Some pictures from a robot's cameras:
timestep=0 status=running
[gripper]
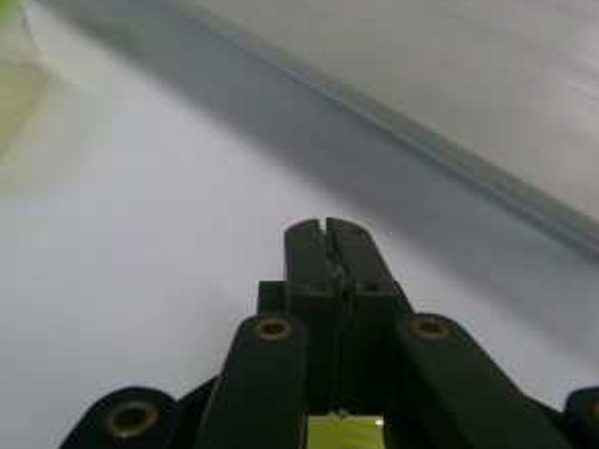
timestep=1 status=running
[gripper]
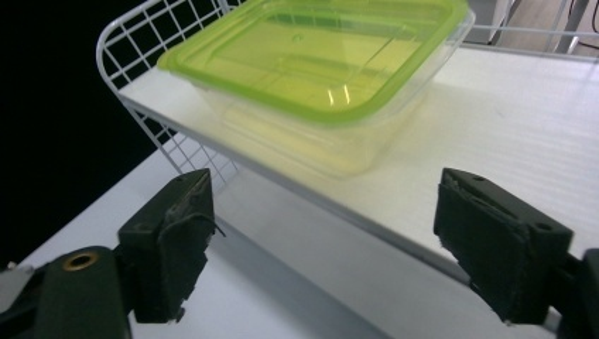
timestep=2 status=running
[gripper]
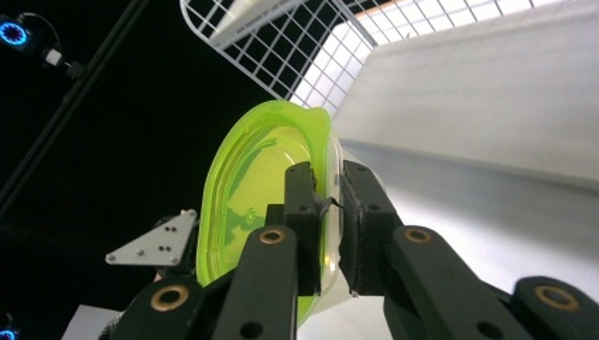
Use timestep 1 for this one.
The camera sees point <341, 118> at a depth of 11.3 cm.
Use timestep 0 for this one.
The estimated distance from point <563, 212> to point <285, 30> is 14.3 cm.
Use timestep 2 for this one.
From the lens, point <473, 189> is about 24.4 cm away.
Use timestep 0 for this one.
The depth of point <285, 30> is 21.2 cm.
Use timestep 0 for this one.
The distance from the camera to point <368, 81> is 19.5 cm.
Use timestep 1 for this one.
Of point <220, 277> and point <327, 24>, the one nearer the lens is point <327, 24>.
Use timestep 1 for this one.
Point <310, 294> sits 32.5 cm from the camera.
